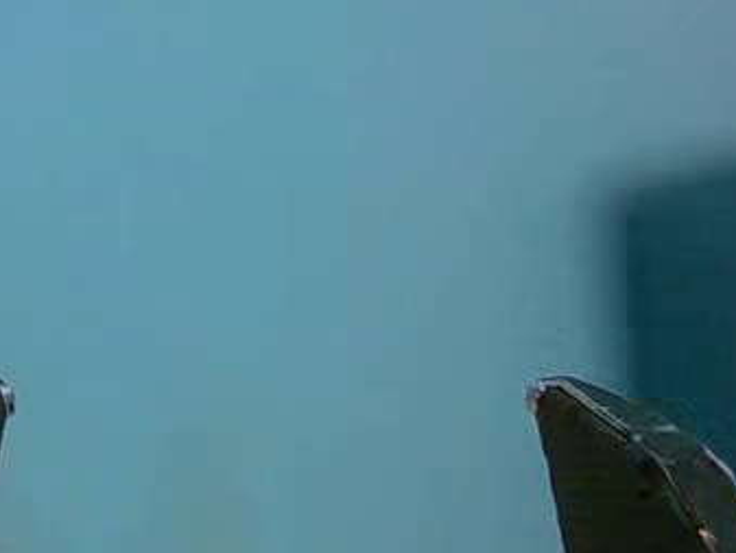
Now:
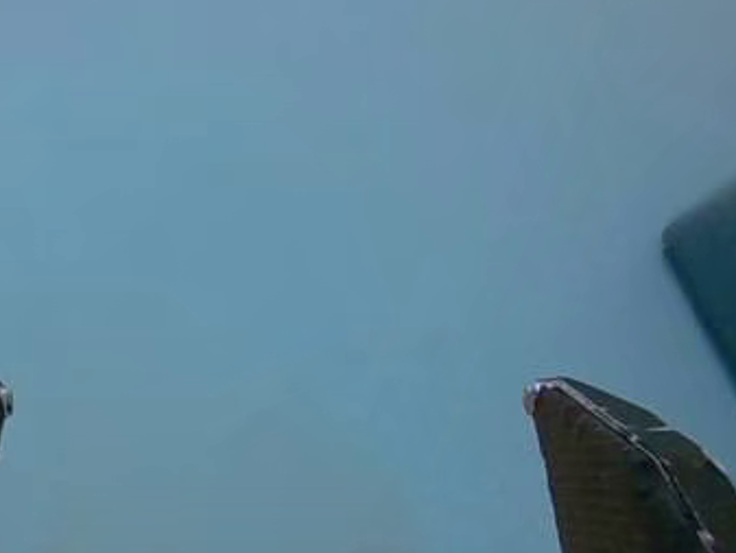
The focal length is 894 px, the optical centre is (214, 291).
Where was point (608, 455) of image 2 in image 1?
on the gripper
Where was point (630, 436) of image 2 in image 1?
on the gripper
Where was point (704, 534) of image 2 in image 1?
on the gripper
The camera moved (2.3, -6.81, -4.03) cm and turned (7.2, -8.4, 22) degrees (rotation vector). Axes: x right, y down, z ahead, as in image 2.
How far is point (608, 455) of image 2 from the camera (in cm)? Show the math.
Same point in image 1: it moves with the camera, so can't triangulate
Depth by eye ~ 9.2 cm
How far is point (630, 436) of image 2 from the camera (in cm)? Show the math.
Same point in image 1: it moves with the camera, so can't triangulate
Depth by eye ~ 8.8 cm
